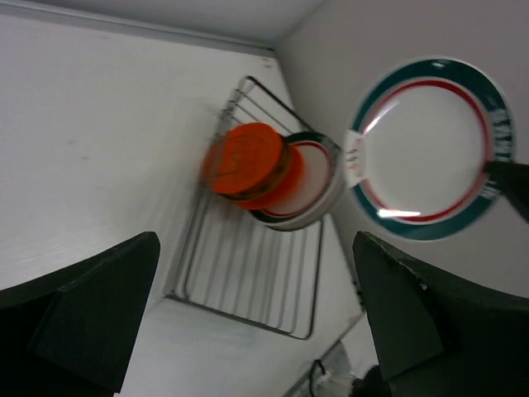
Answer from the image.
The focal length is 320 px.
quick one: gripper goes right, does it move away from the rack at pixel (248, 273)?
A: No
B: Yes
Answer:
B
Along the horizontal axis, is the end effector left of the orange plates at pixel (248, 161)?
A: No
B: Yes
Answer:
A
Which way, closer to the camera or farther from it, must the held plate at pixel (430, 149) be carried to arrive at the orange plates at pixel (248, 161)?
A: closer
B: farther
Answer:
B
